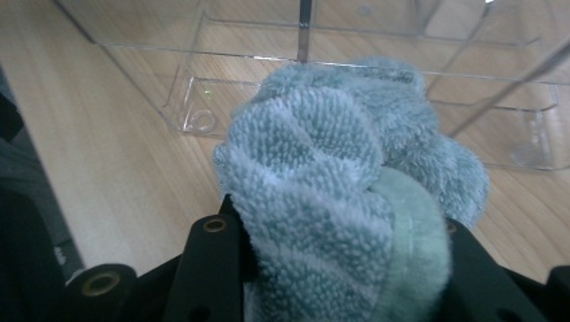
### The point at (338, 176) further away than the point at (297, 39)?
no

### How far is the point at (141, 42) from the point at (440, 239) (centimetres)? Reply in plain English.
Straight-line distance, the point at (141, 42) to the point at (440, 239): 24 cm.

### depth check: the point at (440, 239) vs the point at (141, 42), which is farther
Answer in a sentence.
Between the point at (141, 42) and the point at (440, 239), the one that lies farther from the camera is the point at (141, 42).

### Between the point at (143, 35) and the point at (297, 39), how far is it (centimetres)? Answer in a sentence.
The point at (297, 39) and the point at (143, 35) sit about 12 cm from each other.

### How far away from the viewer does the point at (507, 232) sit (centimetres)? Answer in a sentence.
The point at (507, 232) has a depth from the camera of 16 cm.

